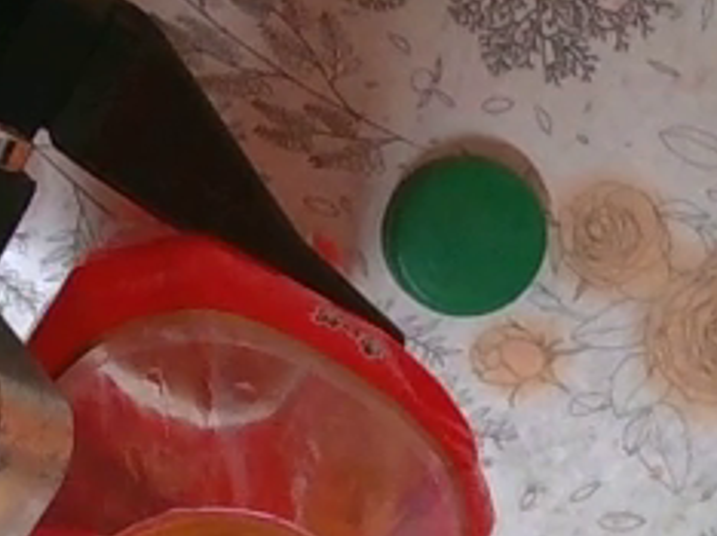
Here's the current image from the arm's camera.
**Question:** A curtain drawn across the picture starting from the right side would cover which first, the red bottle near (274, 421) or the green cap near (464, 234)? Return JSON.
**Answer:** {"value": "the green cap"}

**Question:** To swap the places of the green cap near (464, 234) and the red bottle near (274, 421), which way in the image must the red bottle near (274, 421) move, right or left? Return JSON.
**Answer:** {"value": "right"}

